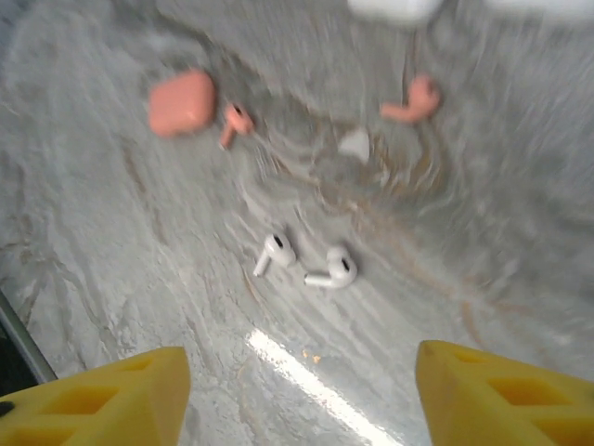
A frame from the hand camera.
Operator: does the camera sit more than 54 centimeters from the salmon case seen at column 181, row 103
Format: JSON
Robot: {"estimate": false}
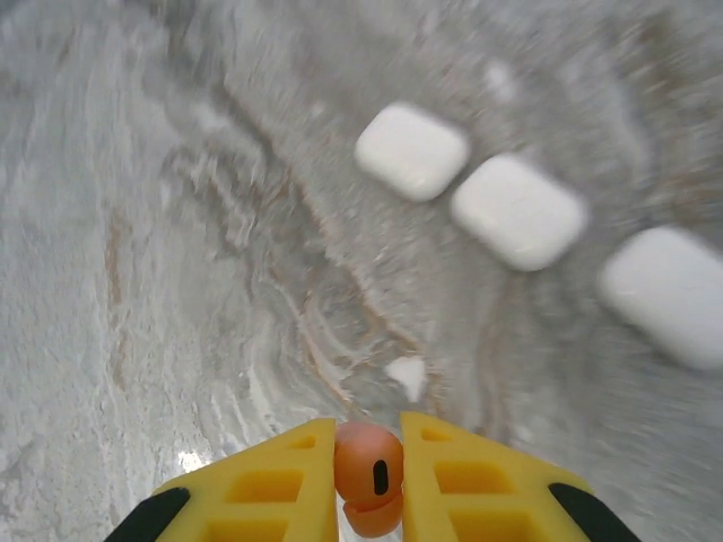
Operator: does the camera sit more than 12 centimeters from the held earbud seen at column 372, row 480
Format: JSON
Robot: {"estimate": false}
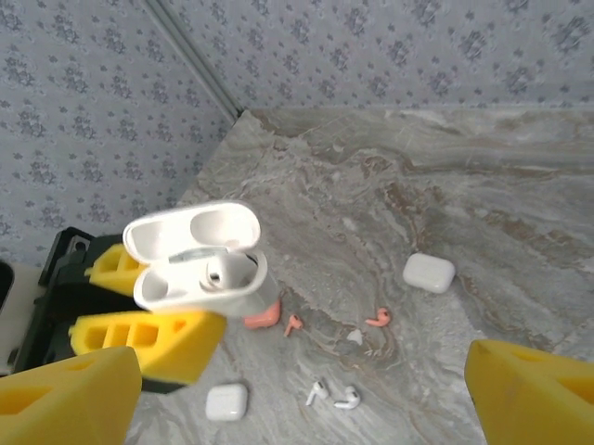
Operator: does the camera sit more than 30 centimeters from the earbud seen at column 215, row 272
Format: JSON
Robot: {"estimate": false}
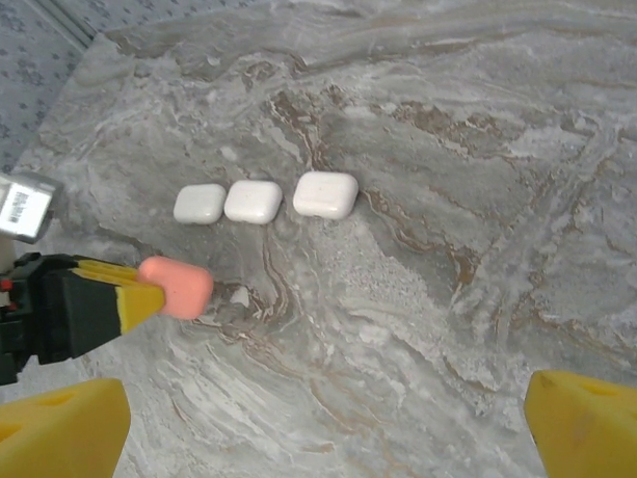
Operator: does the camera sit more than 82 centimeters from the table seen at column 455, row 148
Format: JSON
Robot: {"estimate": false}
